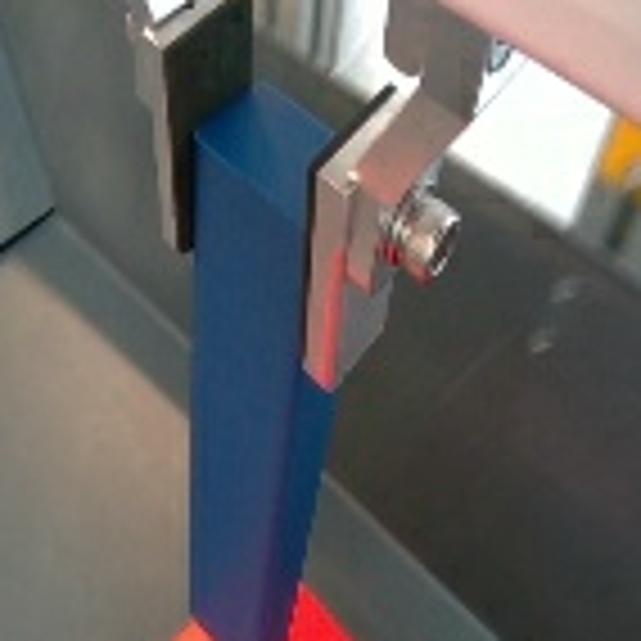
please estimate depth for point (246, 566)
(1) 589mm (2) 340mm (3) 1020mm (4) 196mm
(4) 196mm
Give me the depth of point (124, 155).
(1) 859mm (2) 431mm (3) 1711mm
(2) 431mm
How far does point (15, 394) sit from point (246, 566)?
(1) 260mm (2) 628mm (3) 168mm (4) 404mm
(1) 260mm
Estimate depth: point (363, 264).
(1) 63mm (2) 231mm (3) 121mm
(3) 121mm
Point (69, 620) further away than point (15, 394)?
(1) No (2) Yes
(1) No
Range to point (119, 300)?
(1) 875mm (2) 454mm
(2) 454mm
